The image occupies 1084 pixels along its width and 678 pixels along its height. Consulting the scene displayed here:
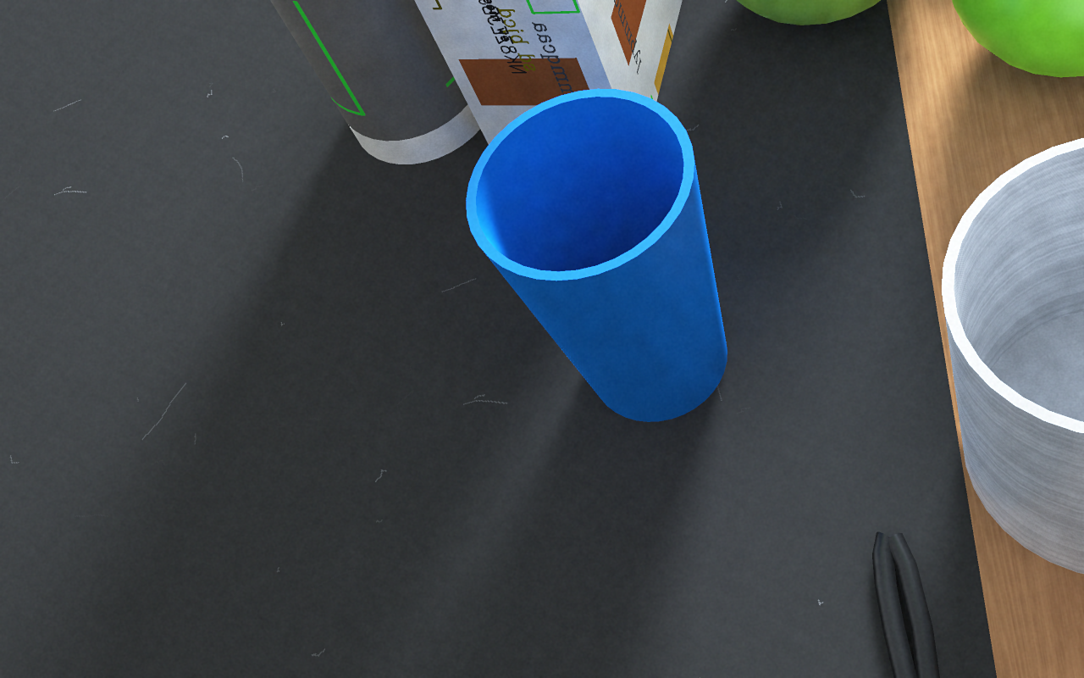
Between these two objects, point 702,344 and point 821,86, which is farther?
point 821,86

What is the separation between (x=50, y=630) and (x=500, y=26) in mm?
260

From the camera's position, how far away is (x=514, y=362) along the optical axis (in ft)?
1.719

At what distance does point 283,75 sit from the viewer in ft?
2.086

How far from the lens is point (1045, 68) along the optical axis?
493mm

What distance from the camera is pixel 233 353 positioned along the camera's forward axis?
0.564m

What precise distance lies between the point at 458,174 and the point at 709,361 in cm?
14.8

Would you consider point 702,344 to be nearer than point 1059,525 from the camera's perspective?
No

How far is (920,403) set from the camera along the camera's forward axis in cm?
47.0

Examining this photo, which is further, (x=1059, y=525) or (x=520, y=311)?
(x=520, y=311)

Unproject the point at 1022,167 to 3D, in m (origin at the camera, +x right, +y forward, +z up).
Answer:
(0.128, 0.402, 0.046)

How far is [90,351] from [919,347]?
1.033 ft

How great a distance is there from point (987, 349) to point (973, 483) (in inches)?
1.60

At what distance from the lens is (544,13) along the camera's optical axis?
492 mm

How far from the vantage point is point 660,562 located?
0.468 metres

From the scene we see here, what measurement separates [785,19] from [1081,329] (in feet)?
0.517

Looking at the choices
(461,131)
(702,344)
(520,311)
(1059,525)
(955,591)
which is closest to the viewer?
(1059,525)

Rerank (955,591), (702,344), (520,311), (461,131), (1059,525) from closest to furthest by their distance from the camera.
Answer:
(1059,525), (955,591), (702,344), (520,311), (461,131)

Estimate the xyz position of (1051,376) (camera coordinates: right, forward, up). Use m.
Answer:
(0.155, 0.458, -0.011)

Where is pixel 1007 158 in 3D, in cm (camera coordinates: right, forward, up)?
(15.7, 50.8, 6.1)

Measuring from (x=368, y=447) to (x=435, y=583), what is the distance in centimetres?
6.1

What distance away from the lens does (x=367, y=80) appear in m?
0.547

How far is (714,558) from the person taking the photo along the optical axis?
0.464 metres
